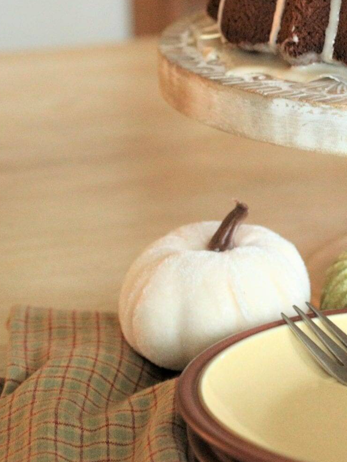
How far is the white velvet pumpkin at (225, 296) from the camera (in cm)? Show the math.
Endpoints: (122, 332), (294, 246)
Real size ≈ 7.7 cm
Size in pixels = √((294 − 122)² + (332 − 246)²) = 192 px
Focal length ≈ 2290 px
Depth = focal length × real size ÷ size in pixels = 2290 × 7.7 ÷ 192 = 91.8 cm
